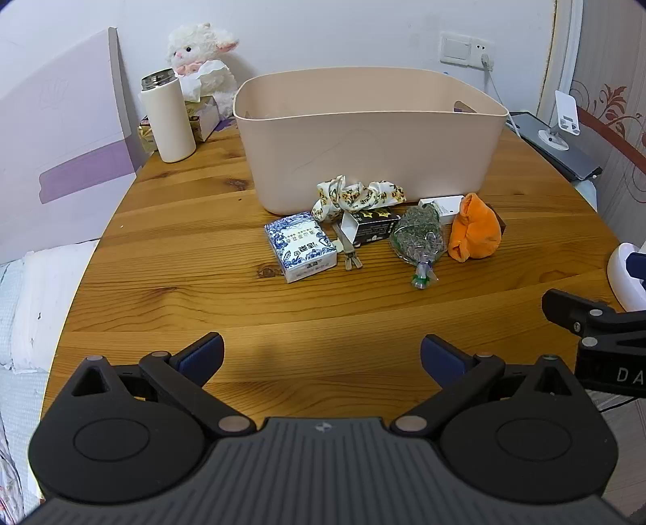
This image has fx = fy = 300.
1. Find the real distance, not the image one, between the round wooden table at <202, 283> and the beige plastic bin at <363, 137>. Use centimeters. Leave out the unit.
19.7
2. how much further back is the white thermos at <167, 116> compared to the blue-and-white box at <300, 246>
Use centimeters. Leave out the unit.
11.8
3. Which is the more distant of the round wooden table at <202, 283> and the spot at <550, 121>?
spot at <550, 121>
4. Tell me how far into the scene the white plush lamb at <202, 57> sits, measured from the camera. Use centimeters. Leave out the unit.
46.0
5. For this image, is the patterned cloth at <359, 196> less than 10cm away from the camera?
no
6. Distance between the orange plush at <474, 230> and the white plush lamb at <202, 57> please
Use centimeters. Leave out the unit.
57.4
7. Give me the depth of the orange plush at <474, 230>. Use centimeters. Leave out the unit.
25.0
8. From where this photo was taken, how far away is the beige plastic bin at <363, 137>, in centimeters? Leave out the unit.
24.5
